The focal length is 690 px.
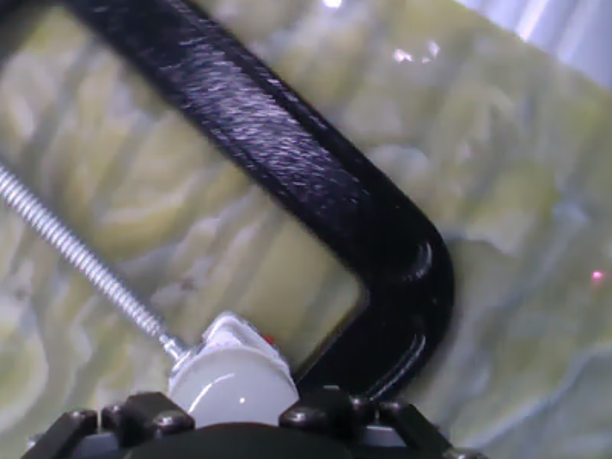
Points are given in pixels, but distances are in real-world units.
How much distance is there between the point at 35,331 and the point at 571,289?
0.262 metres

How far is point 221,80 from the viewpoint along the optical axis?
1.057ft

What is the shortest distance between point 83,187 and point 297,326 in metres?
0.125

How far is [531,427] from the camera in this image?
353 mm

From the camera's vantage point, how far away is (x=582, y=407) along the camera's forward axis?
1.164 feet

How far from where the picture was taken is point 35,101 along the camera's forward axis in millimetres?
327

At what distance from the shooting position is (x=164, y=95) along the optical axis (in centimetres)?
33.3

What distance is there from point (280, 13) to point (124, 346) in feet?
0.593

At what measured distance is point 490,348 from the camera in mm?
350

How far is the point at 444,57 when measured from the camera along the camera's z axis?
0.346 m

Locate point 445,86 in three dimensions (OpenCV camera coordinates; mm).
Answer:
(69, -71, 346)

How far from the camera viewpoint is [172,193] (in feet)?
1.098

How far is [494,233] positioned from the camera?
35.0cm

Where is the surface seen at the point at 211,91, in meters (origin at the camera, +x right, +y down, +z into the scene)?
(-0.044, -0.065, 0.322)

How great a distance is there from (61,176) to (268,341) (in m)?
0.128

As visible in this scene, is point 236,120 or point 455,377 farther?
point 455,377

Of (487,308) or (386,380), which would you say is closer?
(386,380)

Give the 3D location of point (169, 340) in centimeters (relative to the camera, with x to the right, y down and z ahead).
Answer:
(-6.3, 5.1, 31.5)

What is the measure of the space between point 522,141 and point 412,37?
0.075m

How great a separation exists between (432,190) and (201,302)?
12.6 cm

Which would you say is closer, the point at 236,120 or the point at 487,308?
the point at 236,120
